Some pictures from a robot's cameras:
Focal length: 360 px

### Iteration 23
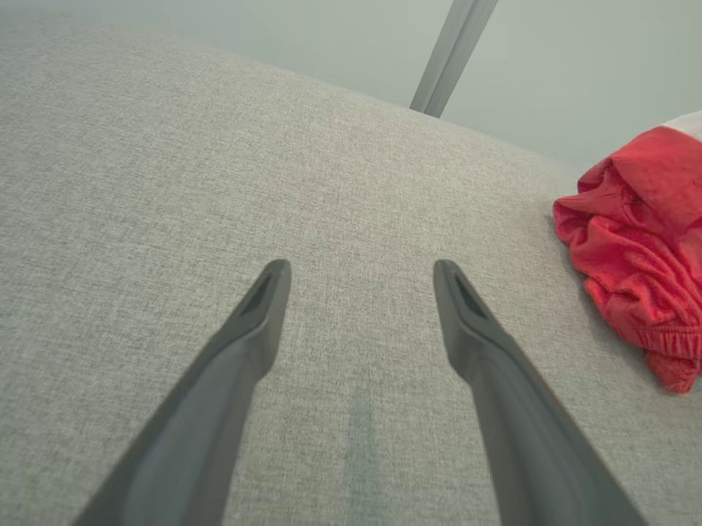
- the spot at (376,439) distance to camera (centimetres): 14
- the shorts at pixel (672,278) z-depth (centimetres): 18

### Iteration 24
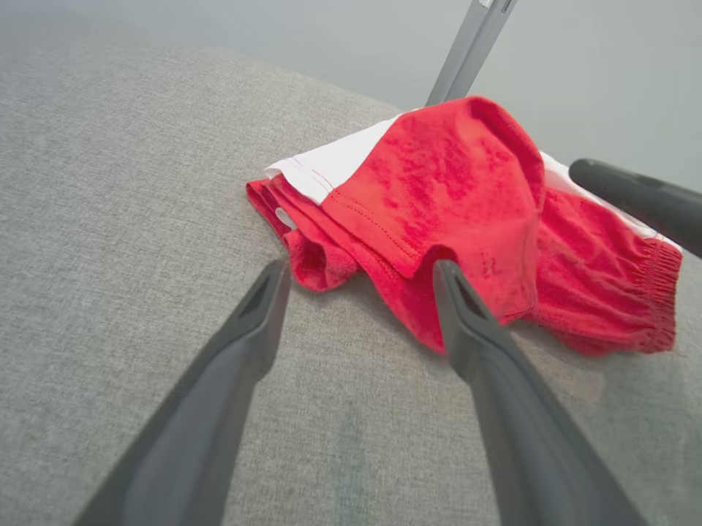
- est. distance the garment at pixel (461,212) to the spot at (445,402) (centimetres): 9

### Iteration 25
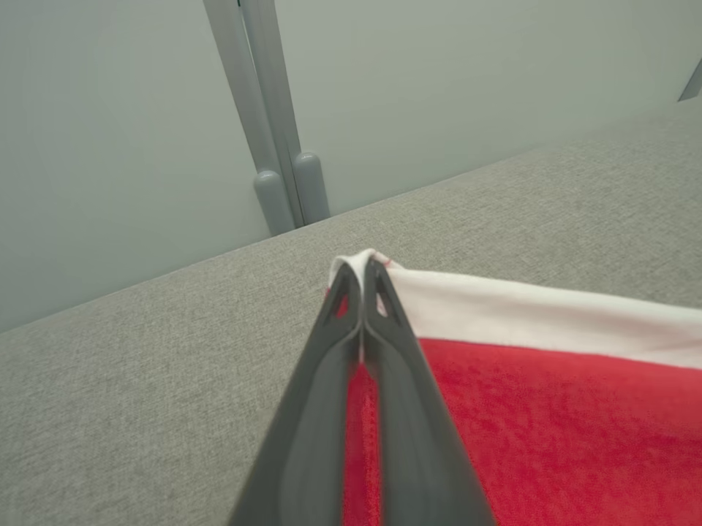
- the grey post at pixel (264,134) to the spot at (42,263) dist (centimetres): 34
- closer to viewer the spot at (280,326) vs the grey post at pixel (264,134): spot at (280,326)
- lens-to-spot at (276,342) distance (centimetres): 17

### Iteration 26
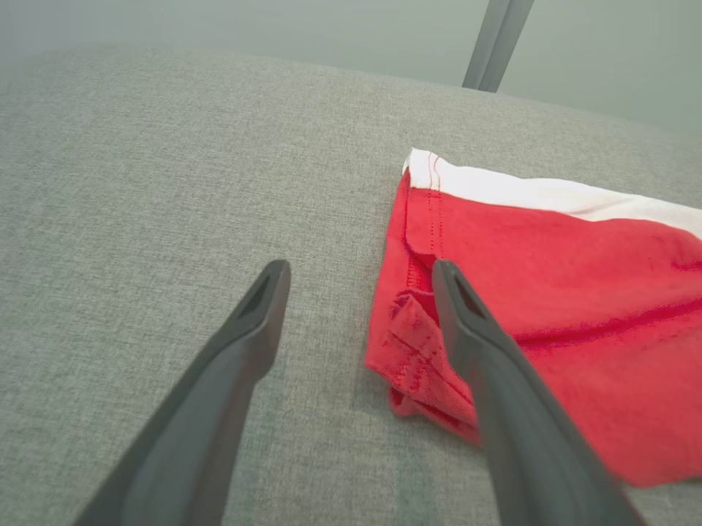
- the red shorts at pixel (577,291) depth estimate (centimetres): 16
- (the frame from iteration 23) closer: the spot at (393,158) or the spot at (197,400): spot at (197,400)
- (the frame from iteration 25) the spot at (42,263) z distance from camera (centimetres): 46
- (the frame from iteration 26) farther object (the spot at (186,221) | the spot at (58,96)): spot at (58,96)
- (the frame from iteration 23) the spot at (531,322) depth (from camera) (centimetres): 20
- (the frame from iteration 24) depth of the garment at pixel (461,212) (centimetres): 18
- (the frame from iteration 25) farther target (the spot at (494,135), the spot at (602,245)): spot at (494,135)
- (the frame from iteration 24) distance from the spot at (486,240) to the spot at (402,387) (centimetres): 8
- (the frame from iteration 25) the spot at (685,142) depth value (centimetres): 28
